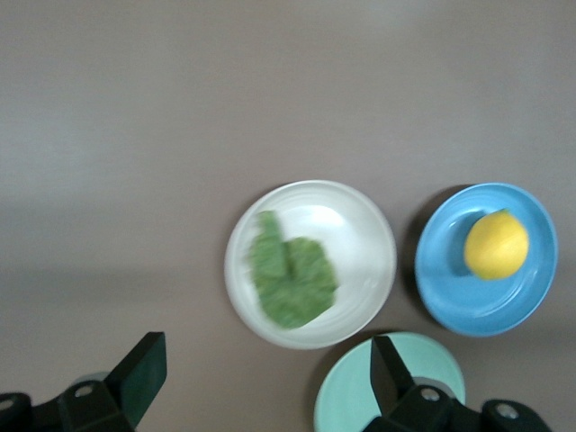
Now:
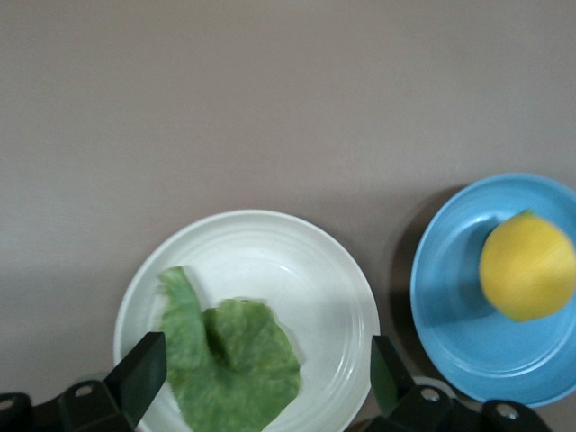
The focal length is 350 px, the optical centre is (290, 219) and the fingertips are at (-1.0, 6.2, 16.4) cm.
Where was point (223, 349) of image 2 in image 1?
[292, 268]
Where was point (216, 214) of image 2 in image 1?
[300, 180]
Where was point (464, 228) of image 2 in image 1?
[461, 214]
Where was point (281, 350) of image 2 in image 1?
[327, 275]
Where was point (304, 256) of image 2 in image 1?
[350, 216]
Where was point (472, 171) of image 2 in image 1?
[474, 176]
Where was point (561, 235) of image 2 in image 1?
[522, 228]
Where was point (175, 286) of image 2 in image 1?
[266, 223]
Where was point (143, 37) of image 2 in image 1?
[262, 43]
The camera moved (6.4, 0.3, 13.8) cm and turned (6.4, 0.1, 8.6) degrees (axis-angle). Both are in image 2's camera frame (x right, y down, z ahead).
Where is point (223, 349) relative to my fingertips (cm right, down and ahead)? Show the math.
Match in image 1: (292, 268)
Lens distortion: small
With the camera's turn undone = (292, 268) rotated by (-6.4, -0.1, -8.6) degrees = (302, 308)
Parallax in x = 302 - 223 = 79 px
Pixels from centre = 302 - 290 = 12 px
Depth = (focal length × move right - pixels from centre × move ahead) / parallax = (350 × 6.4 - 12 × 13.8) / 79 = (2240 - 165.6) / 79 = 2074.4 / 79 = 26.3 cm
Right of the camera = (x - centre x) × depth / focal length = (223 - 290) × 26.3 / 350 = -5.0 cm
Down from the camera = (y - centre y) × depth / focal length = (349 - 219) × 26.3 / 350 = 9.8 cm
Offset = (right, down, depth) - fingertips = (-5.0, 9.8, 26.3) - (-1.0, 6.2, 16.4) = (-4.0, 3.6, 9.9) cm
Between the fingers? no
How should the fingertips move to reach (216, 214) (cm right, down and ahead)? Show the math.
Match in image 1: (300, 180)
Lens distortion: small
With the camera's turn undone = (300, 180) rotated by (-6.4, -0.1, -8.6) degrees = (296, 218)
Parallax in x = 296 - 216 = 80 px
Pixels from centre = 296 - 290 = 6 px
Depth = (focal length × move right - pixels from centre × move ahead) / parallax = (350 × 6.4 - 6 × 13.8) / 80 = (2240 - 82.8) / 80 = 2157.2 / 80 = 27.0 cm
Right of the camera = (x - centre x) × depth / focal length = (216 - 290) × 27.0 / 350 = -5.7 cm
Down from the camera = (y - centre y) × depth / focal length = (214 - 219) × 27.0 / 350 = -0.4 cm
Offset = (right, down, depth) - fingertips = (-5.7, -0.4, 27.0) - (-1.0, 6.2, 16.4) = (-4.7, -6.6, 10.6) cm
Between the fingers? no
